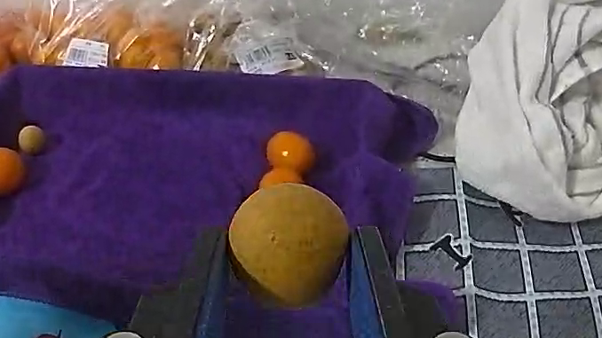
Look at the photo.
What's the grasp width for the duller yellow-green fruit? No need to be exact.
Answer: roughly 26 millimeters
Between the duller yellow-green fruit and the white cloth, which is further from where the shot was taken?
Answer: It's the white cloth.
How far away from the viewer does the purple towel seen at (151, 158) sit? No need to be exact.
Answer: The purple towel seen at (151, 158) sits about 418 millimeters away.
